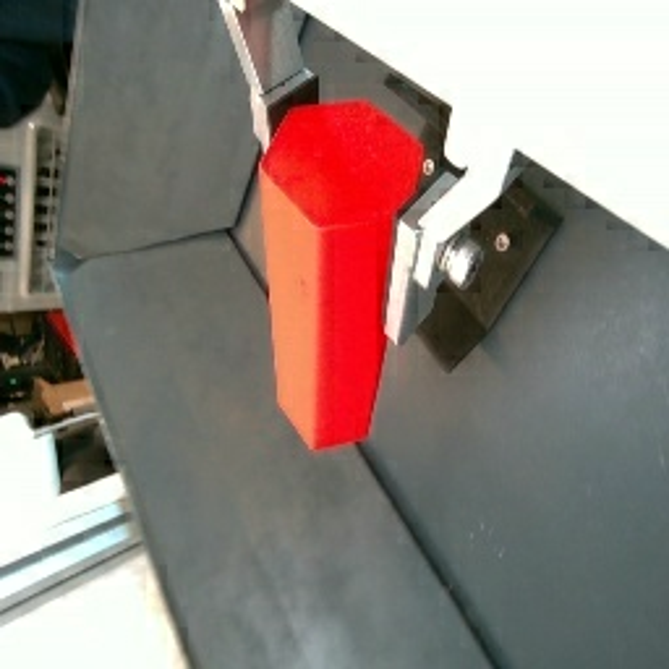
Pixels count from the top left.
Let me know the depth of the spot at pixel (348, 181). A rough figure will do. Spell it out.
one hundred twenty millimetres
Quick one: depth of the spot at pixel (121, 427)? A rough figure will do. Spell it out.
four hundred thirty-eight millimetres
How far would I have to move to get from the spot at pixel (348, 181) to the spot at pixel (260, 90) in a straight line? A rough figure will do. Spell it out.
forty-one millimetres
